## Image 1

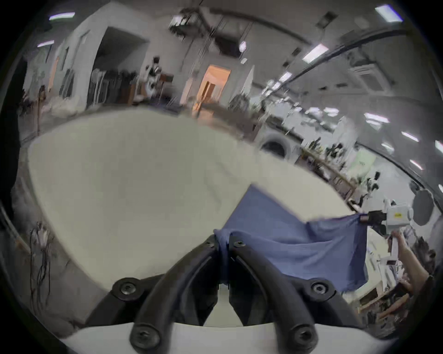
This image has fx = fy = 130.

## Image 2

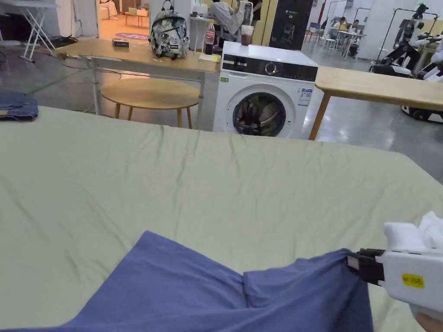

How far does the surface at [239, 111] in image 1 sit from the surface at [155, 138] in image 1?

1.44 metres.

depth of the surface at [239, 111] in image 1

1.63 metres.

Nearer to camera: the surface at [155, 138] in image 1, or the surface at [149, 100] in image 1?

The surface at [155, 138] in image 1.

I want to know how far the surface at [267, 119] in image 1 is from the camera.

1.44 metres.

